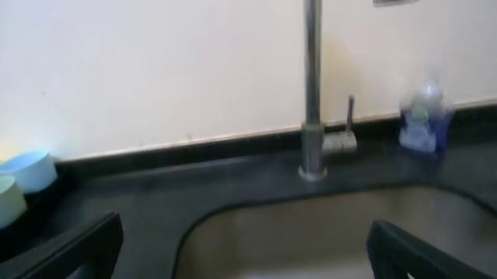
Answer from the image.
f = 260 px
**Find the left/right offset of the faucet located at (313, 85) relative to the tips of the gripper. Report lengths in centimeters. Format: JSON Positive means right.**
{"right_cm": 9.2}

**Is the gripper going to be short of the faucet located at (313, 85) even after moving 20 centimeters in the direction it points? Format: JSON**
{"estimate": true}

